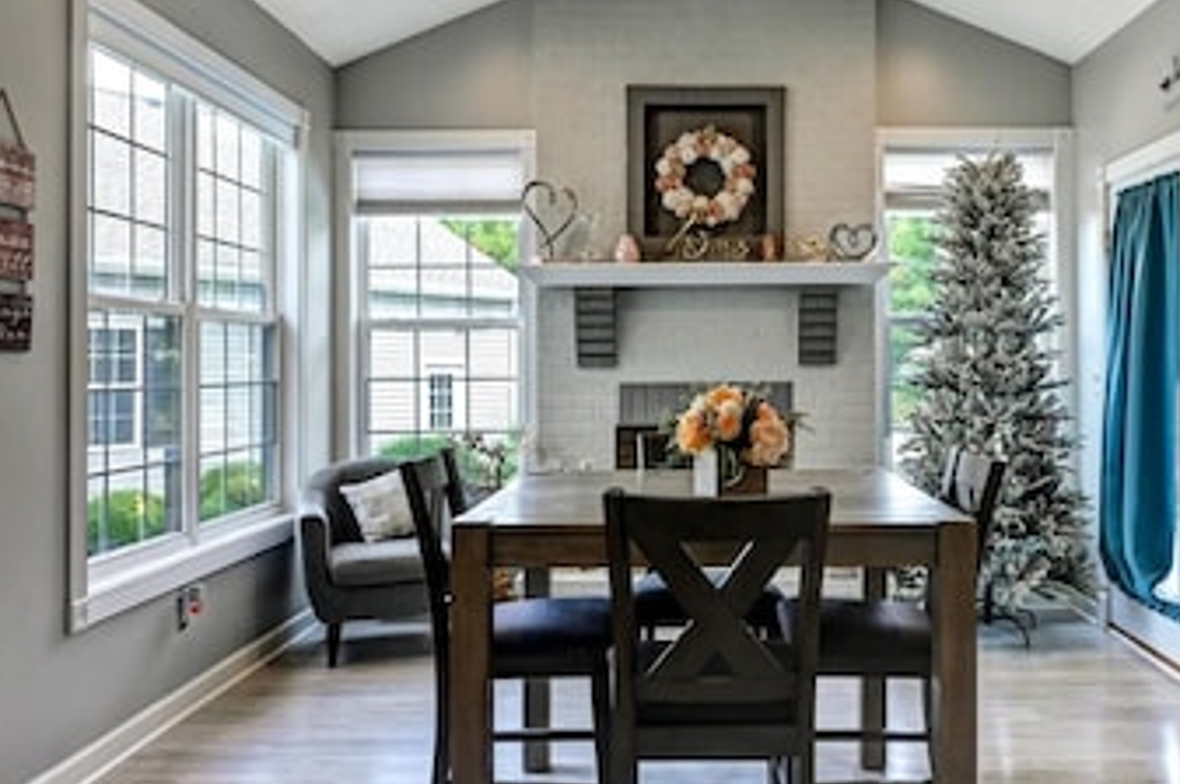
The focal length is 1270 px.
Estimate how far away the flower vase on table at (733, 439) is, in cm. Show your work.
Endpoints: (671, 439), (795, 439)
True size ≈ 31.2 cm
Apparent size = 795 - 671 = 124 px
Depth = focal length · true size / apparent size = 1270 · 31.2 / 124 = 319.5 cm
